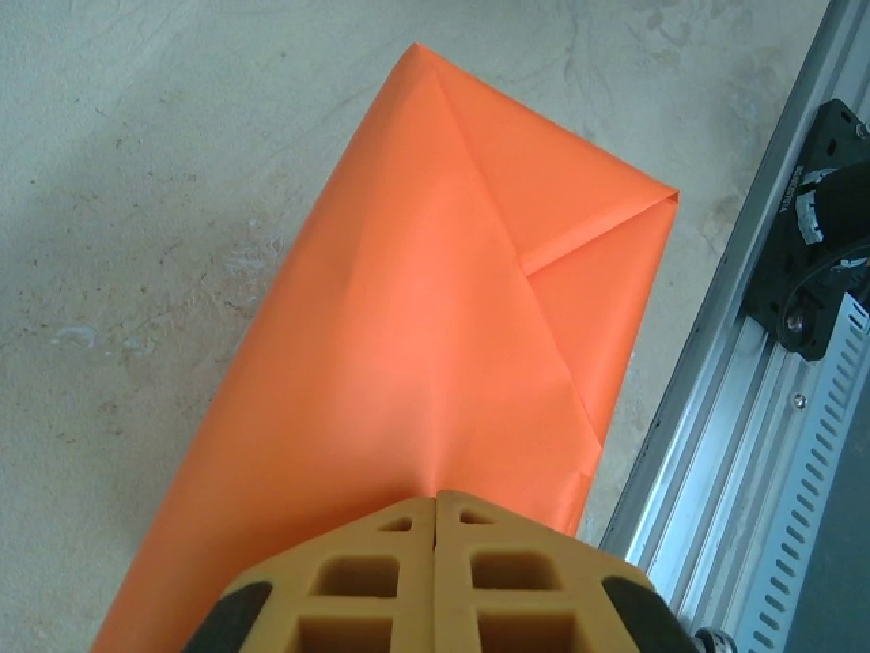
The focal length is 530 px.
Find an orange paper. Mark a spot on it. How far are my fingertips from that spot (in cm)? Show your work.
Where the fingertips would meet: at (434, 516), depth ≈ 9.4 cm
Orange paper: at (439, 339), depth ≈ 9.4 cm
Ahead = object depth - fingertip depth = 9.4 - 9.4 = 0.0 cm
Right of the fingertips ≈ 0.1 cm
Down from the fingertips ≈ -3.1 cm
Straight-line distance = √(ahead² + right² + down²) = √(0.0² + 0.1² + (-3.1)²) = 3.1 cm
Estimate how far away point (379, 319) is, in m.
0.090
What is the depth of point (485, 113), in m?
0.104
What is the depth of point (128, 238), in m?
0.217
